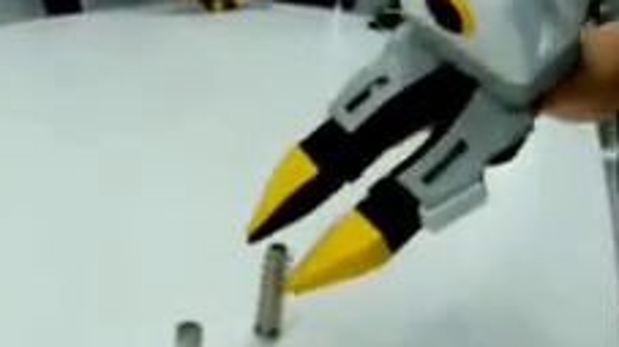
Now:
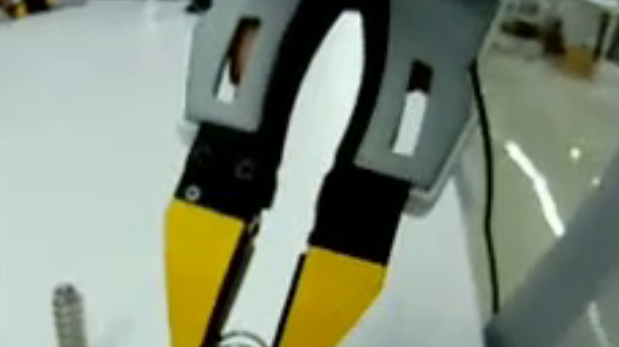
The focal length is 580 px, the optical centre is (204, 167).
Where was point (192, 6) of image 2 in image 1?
[374, 23]
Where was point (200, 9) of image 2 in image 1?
[382, 26]
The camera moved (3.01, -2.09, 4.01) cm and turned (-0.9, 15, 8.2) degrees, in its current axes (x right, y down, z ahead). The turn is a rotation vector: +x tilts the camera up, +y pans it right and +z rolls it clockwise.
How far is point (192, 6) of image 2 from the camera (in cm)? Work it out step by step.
Same point in image 1: (374, 23)
Lens distortion: too large to triangulate
Estimated depth: about 145.6 cm
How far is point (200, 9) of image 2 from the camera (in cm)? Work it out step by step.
Same point in image 1: (382, 26)
Lens distortion: too large to triangulate
Estimated depth: about 145.1 cm
